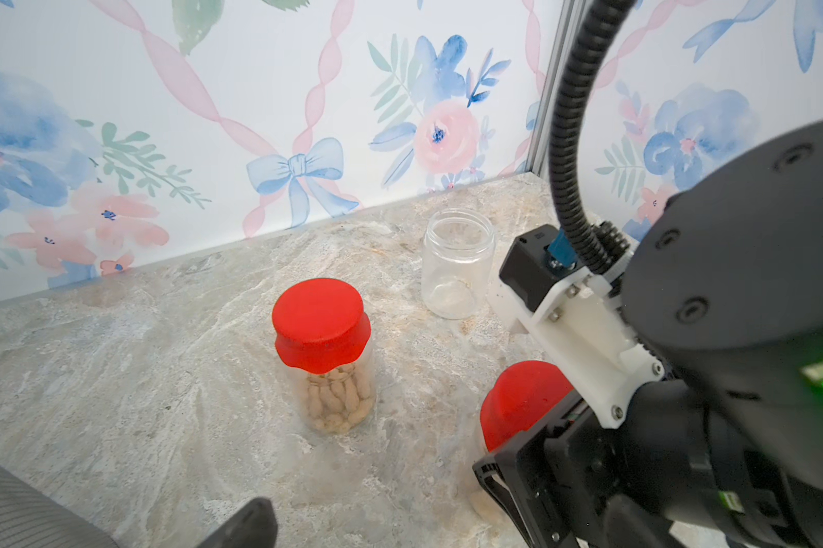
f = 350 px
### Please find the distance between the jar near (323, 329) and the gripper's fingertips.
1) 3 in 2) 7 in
2

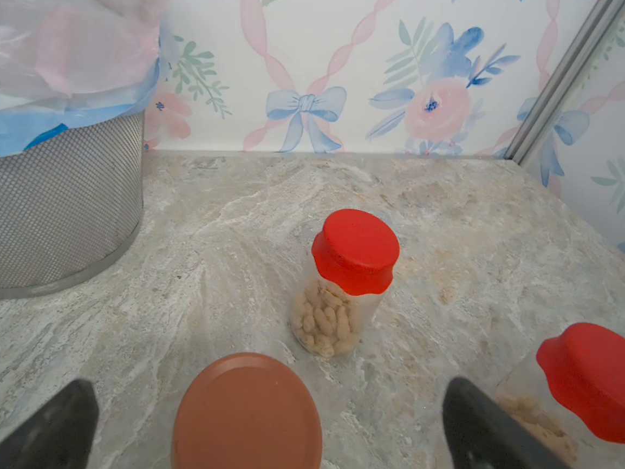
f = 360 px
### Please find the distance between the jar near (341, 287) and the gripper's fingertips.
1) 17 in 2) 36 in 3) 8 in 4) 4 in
3

